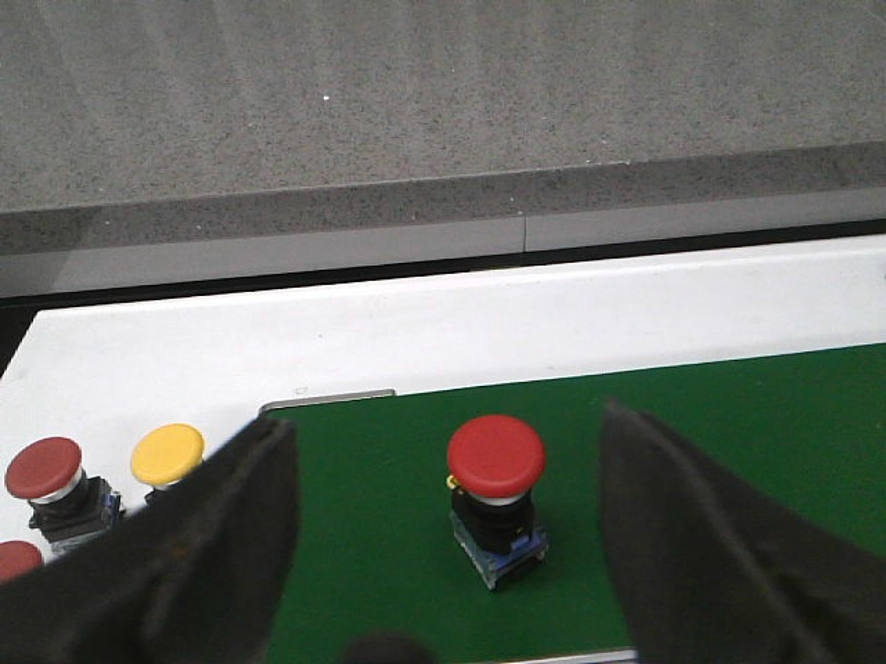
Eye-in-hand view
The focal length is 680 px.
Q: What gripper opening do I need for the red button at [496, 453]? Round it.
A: Close to 4 cm.
